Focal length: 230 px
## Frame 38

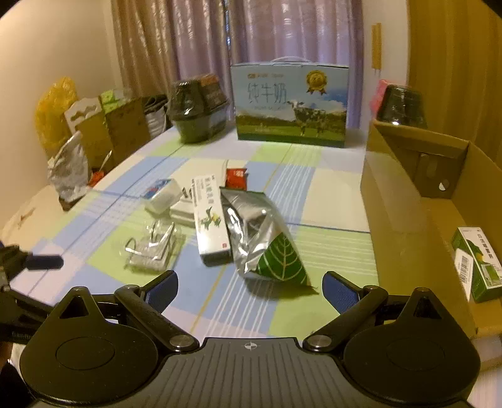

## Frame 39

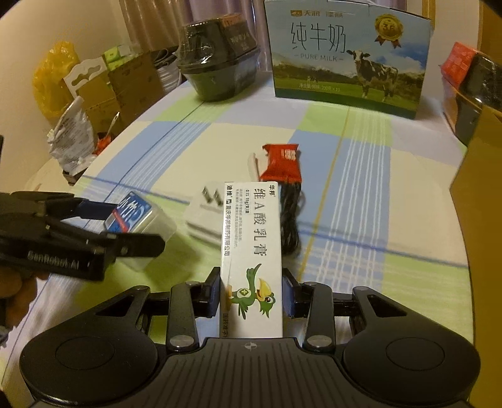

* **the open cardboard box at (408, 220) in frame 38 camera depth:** 17 cm
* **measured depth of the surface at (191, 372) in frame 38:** 5 cm
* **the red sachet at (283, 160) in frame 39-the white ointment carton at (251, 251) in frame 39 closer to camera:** The white ointment carton
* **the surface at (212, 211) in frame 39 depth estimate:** 22 cm
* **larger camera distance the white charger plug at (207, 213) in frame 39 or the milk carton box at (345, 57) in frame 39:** The milk carton box
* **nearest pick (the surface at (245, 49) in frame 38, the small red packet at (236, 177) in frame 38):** The small red packet at (236, 177) in frame 38
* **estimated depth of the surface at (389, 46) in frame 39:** 24 cm
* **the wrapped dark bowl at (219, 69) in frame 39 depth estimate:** 36 cm
